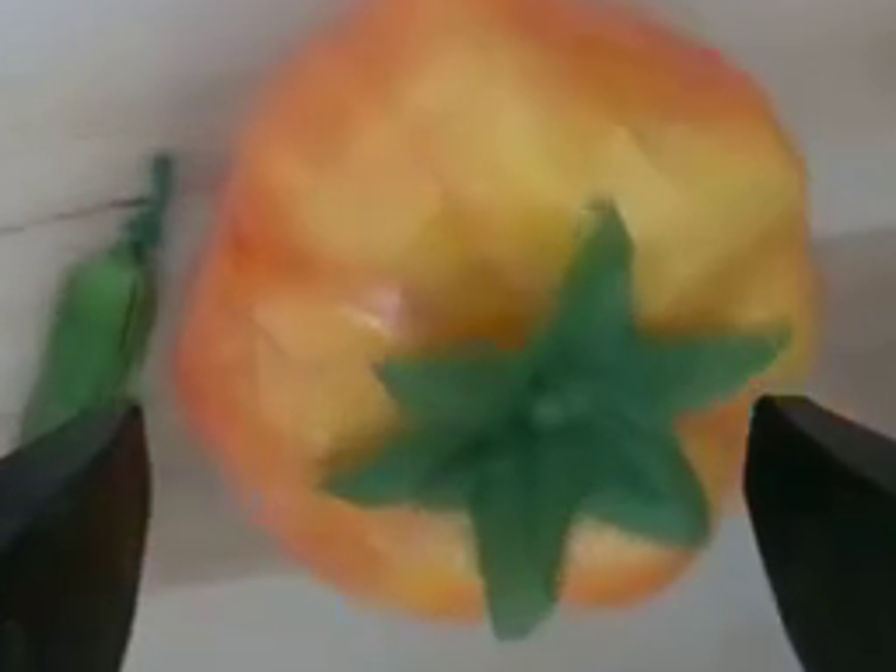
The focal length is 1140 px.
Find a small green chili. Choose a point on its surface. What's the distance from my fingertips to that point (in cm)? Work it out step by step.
Where the fingertips would meet: pixel (457, 452), depth ≈ 10.9 cm
Small green chili: pixel (96, 334), depth ≈ 17.5 cm
Forward = object depth - fingertip depth = 17.5 - 10.9 = 6.6 cm
Right of the fingertips ≈ -4.9 cm
Down from the fingertips ≈ -0.7 cm
Straight-line distance = sqrt(forward^2 + right^2 + down^2) = sqrt(6.6^2 + (-4.9)^2 + (-0.7)^2) = 8.2 cm
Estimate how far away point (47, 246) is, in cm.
17.6
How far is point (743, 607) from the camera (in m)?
0.200
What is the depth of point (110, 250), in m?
0.175
